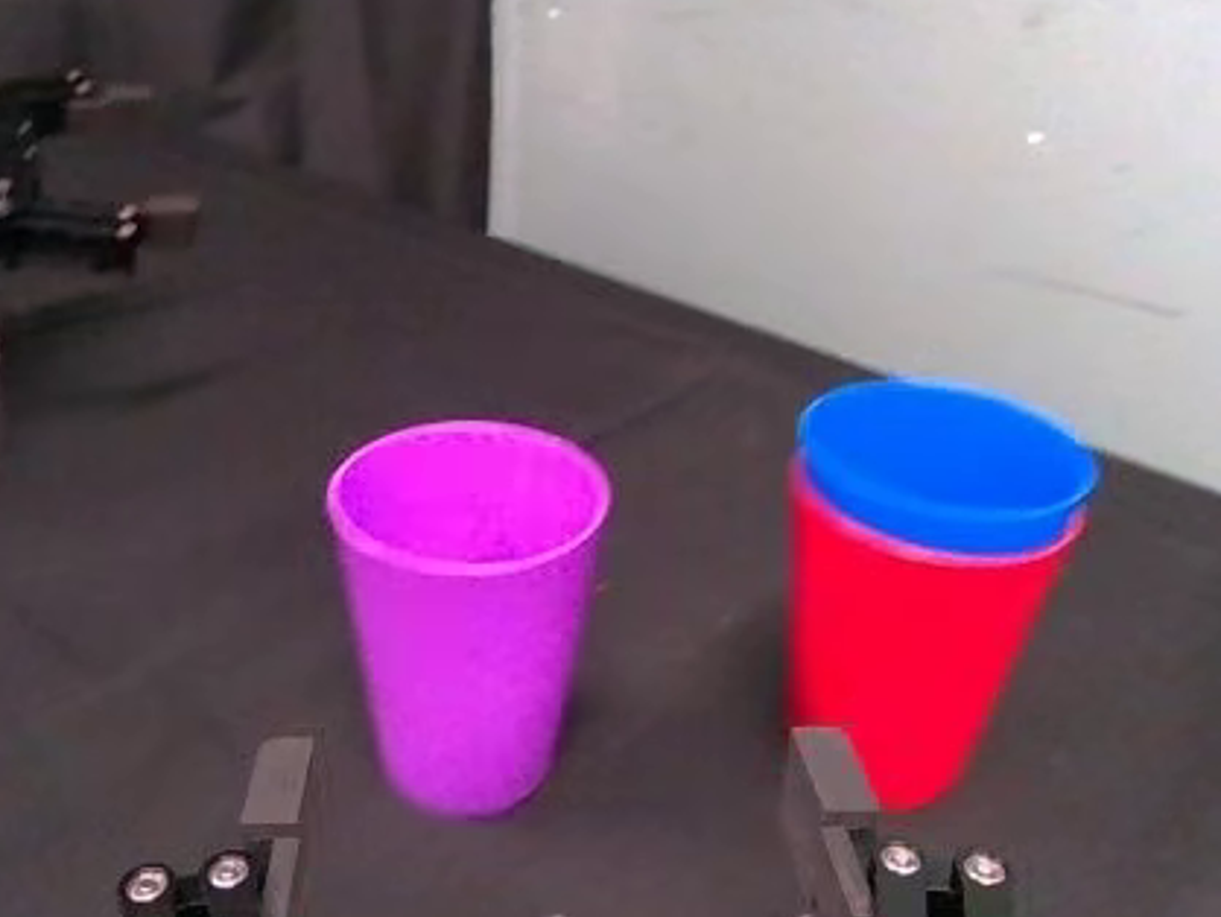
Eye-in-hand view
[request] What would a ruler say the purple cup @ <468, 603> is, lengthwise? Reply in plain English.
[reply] The length of the purple cup @ <468, 603> is about 3.7 inches.
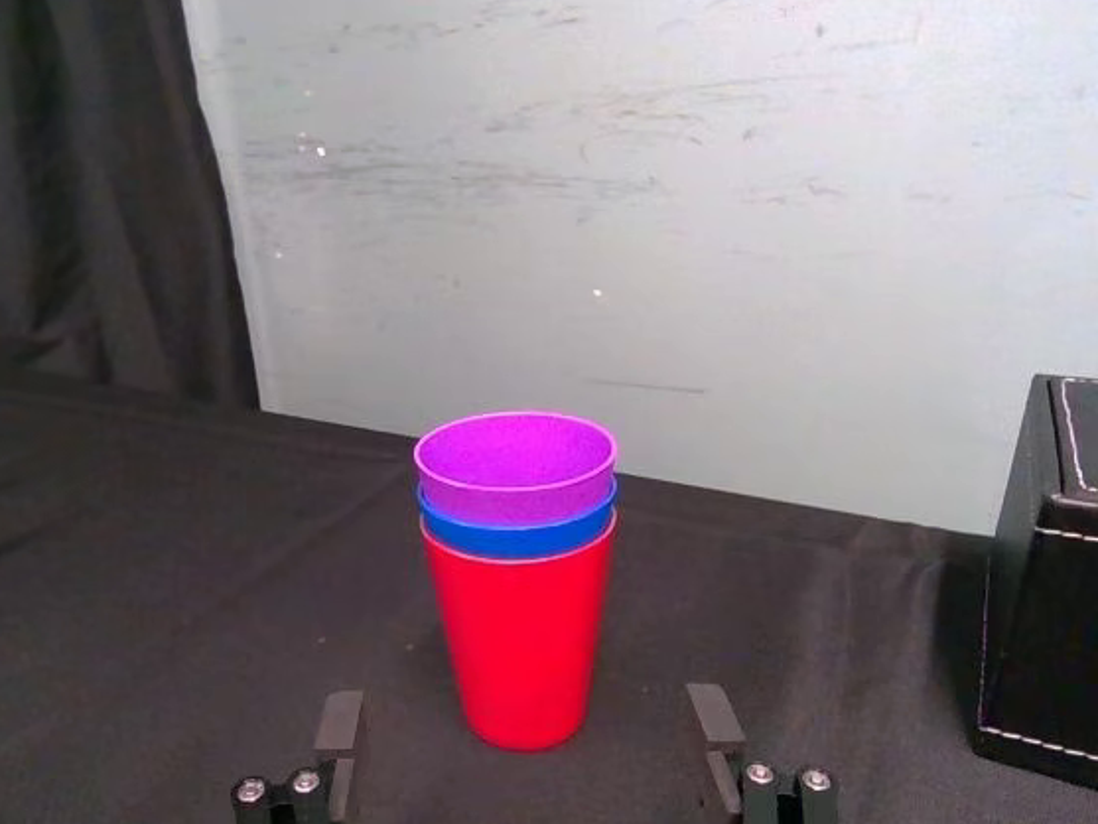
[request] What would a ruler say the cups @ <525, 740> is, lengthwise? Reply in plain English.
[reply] The length of the cups @ <525, 740> is about 4.6 inches.
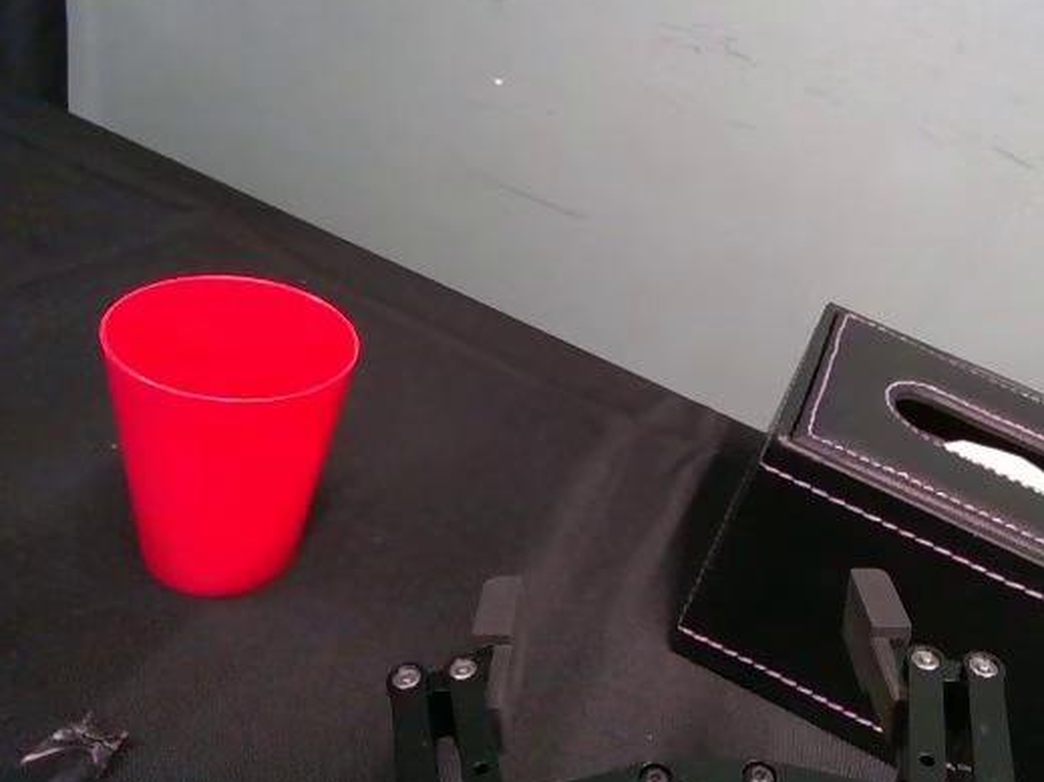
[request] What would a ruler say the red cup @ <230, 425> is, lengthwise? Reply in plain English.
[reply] The length of the red cup @ <230, 425> is about 3.7 inches.
